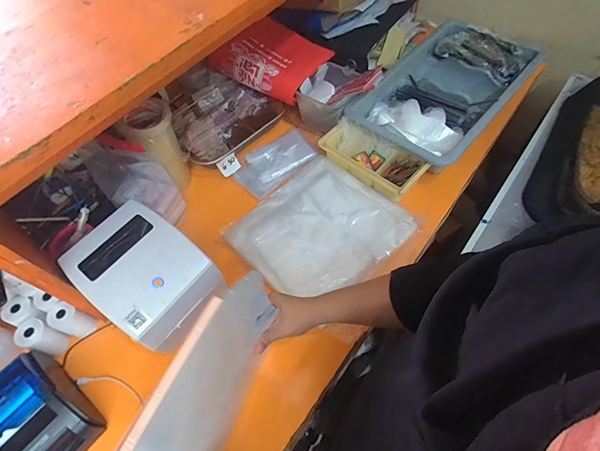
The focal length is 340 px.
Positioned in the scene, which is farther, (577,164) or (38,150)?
(577,164)

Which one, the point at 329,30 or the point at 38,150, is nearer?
the point at 38,150

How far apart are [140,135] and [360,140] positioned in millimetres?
469

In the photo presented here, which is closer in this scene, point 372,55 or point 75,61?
point 75,61

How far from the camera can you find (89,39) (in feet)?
1.606

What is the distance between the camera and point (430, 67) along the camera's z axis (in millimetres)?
923

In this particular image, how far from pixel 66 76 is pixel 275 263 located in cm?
44.6

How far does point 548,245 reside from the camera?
257mm

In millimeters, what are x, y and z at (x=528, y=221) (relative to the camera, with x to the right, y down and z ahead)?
(470, -8, 702)

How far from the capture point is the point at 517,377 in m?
0.191

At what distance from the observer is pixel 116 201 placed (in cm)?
73.1

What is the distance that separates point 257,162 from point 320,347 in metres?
0.462

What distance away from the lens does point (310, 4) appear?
85.0 centimetres

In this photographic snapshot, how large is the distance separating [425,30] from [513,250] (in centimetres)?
101.3

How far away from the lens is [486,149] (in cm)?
100.5

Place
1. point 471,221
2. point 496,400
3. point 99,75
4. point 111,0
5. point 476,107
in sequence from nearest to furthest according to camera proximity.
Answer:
point 496,400
point 99,75
point 111,0
point 476,107
point 471,221

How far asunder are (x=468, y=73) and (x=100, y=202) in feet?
3.094

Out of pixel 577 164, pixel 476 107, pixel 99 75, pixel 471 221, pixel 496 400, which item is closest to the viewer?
pixel 496 400

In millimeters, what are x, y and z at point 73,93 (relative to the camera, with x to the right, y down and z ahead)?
(-285, -166, 430)

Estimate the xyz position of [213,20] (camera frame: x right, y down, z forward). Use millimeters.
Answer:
(-123, -291, 486)

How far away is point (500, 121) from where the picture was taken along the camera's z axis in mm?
930

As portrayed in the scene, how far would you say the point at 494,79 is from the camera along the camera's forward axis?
2.910ft

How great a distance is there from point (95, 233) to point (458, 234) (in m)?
0.963
